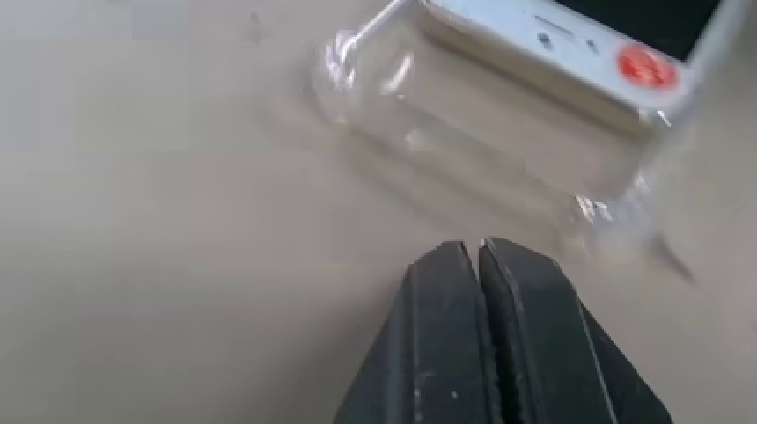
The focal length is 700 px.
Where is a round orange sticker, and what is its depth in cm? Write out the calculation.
Position in the image: (646, 69)
Endpoints: (618, 55), (677, 84)
Span in the image = √((677 − 618)² + (84 − 55)²) = 66 px
Actual span ≈ 1.2 cm
Distance = focal length × actual span ÷ span in the image = 700 × 1.2 ÷ 66 = 12.7 cm
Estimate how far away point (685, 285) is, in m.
0.108
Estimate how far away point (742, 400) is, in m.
0.095
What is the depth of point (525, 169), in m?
0.119
